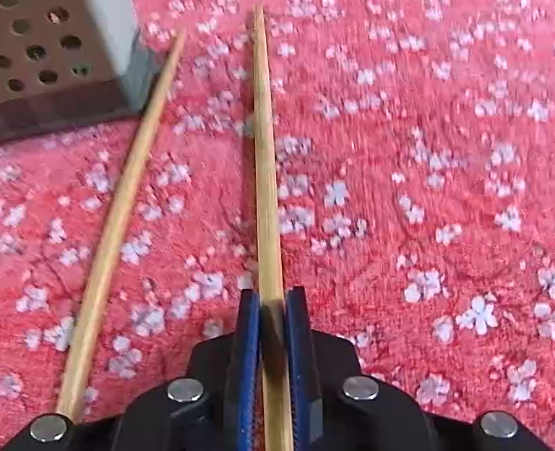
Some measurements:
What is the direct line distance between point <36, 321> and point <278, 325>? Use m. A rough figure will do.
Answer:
About 0.08m
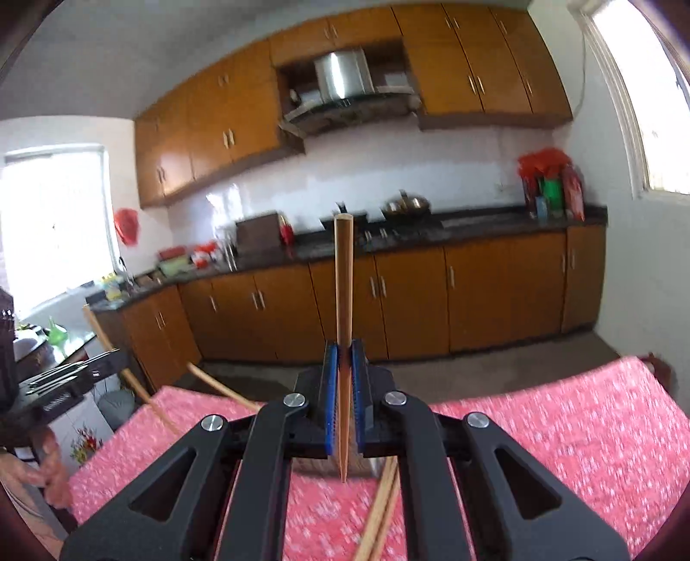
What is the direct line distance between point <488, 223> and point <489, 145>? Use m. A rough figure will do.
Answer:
About 0.64m
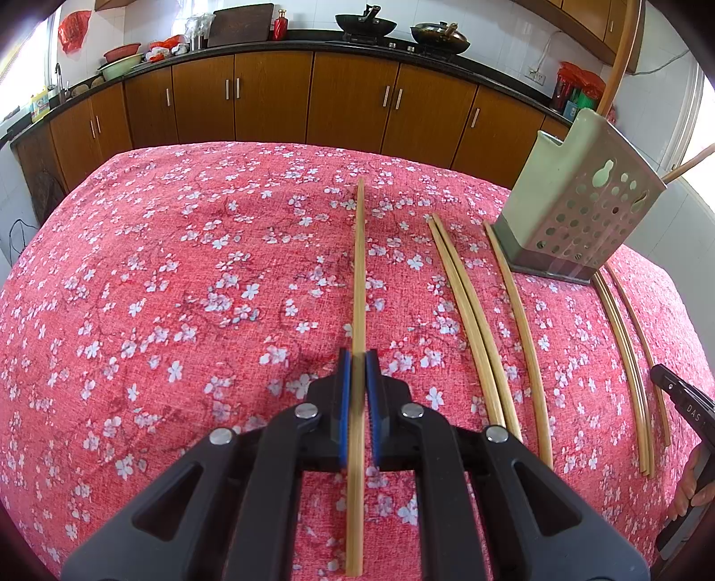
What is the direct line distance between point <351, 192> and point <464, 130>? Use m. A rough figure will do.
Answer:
About 1.24m
